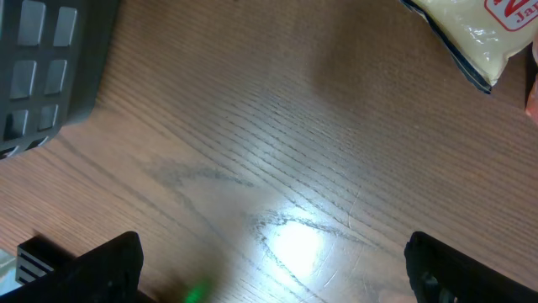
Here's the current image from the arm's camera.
Does the packet at x=486, y=29 lie left or right of the jaws? Reply in plain English.
I'd say right.
Report the distance the packet at x=486, y=29 lies ahead of the fingertips along the gripper's heading. Answer in centimeters. Reply in plain English.
7.4 centimetres from the fingertips.
What is the up/down distance the TCP must travel in the tool frame to align with the packet at x=486, y=29 (centimeters)? Reply in plain English.
Offset is 6.8 centimetres up.
